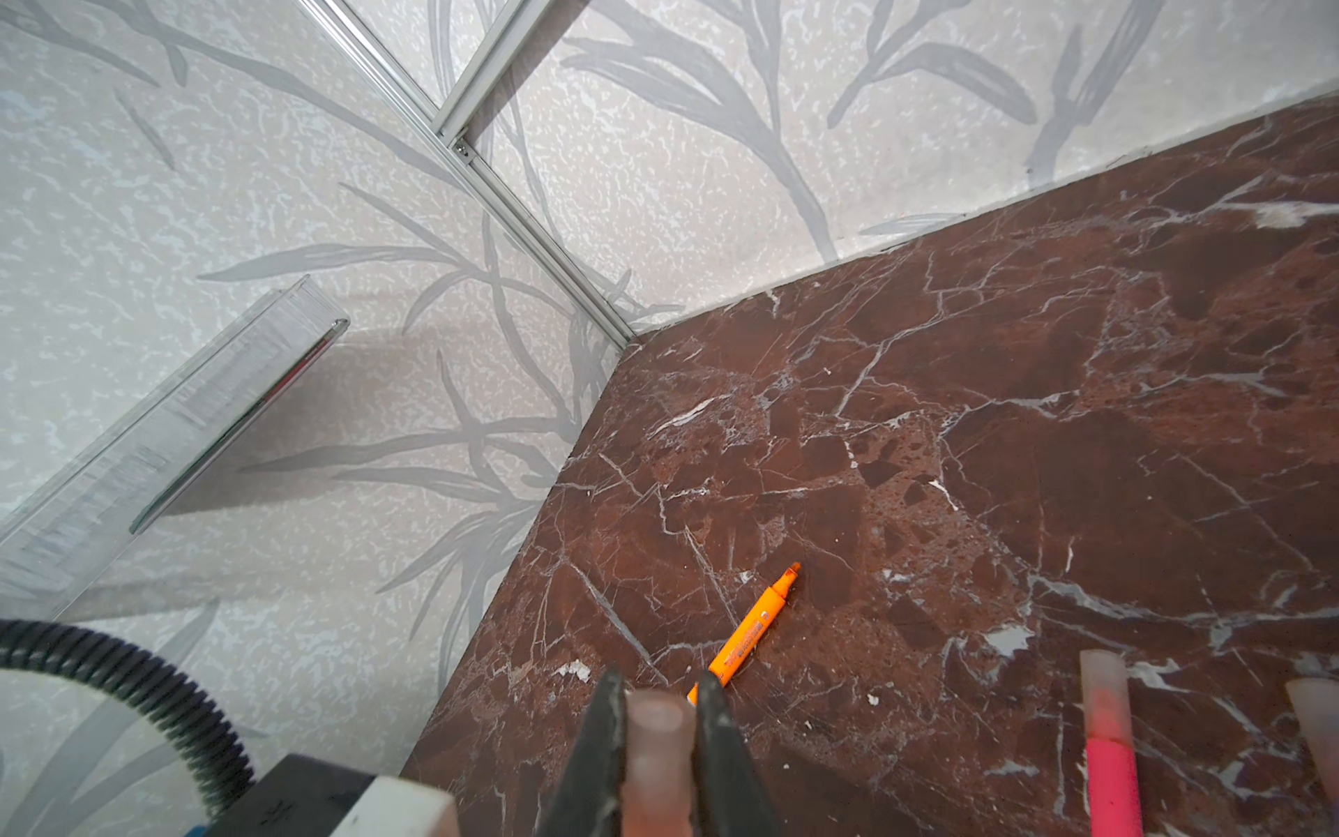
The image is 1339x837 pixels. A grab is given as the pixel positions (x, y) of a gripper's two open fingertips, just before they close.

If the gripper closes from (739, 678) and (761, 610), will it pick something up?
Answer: No

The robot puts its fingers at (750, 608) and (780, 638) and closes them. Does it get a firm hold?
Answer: Yes

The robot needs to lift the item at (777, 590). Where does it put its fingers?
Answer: [[750, 596], [793, 635]]

